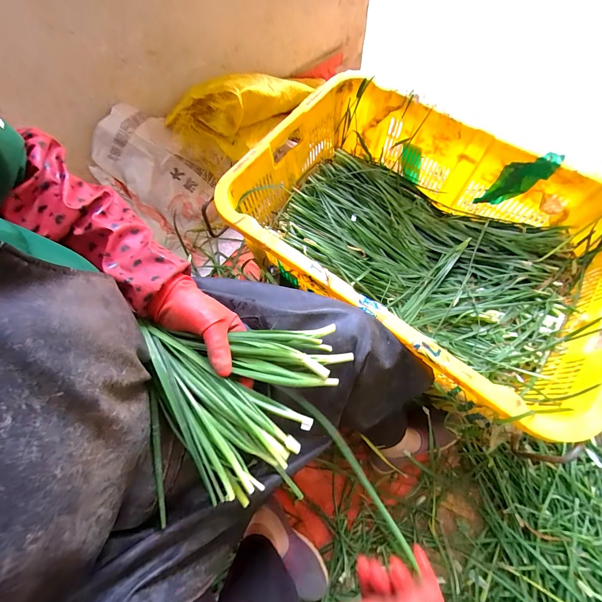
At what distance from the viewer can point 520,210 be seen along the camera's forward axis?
0.63m

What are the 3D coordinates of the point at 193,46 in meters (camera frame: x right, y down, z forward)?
(-0.263, -0.626, 0.709)

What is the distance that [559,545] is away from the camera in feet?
1.78

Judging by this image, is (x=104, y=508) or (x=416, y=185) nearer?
(x=104, y=508)

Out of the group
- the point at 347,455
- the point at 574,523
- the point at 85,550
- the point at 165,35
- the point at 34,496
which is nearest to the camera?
the point at 34,496

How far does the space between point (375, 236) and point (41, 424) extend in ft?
2.13

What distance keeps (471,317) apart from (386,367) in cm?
27.2

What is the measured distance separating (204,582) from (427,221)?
0.78 meters

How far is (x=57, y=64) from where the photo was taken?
1.997ft

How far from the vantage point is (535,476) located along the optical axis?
2.034 feet

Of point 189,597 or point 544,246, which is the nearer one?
point 189,597

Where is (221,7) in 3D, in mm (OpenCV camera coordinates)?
(-180, -666, 656)

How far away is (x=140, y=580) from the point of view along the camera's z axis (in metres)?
0.30

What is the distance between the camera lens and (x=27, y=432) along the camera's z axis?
0.18 metres

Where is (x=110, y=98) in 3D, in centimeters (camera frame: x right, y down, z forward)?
(-46.6, -49.5, 70.5)

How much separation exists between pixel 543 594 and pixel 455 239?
0.70 m

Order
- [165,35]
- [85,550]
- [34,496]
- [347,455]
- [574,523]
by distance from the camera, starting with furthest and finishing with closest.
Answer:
[165,35], [574,523], [347,455], [85,550], [34,496]

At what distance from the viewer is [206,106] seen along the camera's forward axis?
0.72 m

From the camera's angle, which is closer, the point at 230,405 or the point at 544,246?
the point at 230,405

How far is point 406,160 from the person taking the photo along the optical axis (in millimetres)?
714

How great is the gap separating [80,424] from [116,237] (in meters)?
0.19

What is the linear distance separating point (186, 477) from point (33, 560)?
7.60 inches

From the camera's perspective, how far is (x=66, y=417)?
20.2cm
